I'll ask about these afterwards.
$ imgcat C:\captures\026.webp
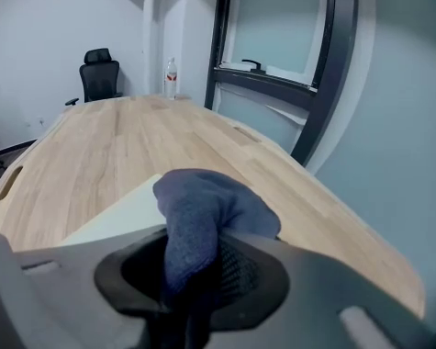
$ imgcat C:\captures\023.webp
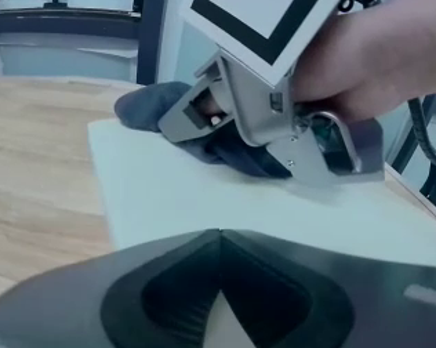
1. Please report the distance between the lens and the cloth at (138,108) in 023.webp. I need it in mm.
Depth: 186 millimeters.
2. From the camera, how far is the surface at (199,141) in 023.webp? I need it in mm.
171 millimeters, roughly.
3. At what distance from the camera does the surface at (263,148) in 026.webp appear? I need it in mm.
The depth is 395 millimeters.
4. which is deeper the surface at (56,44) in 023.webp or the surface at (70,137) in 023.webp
the surface at (56,44) in 023.webp
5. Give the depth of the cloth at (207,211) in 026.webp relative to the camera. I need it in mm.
Estimated at 94 millimeters.
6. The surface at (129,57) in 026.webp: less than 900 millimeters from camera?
nope
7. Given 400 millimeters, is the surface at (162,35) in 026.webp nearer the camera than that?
nope
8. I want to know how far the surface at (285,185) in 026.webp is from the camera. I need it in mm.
I'd say 289 millimeters.
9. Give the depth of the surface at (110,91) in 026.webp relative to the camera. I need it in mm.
It's 1199 millimeters away.
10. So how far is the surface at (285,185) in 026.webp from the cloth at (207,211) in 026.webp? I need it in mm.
I'd say 246 millimeters.
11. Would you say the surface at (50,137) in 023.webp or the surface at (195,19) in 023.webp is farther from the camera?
Farther: the surface at (50,137) in 023.webp
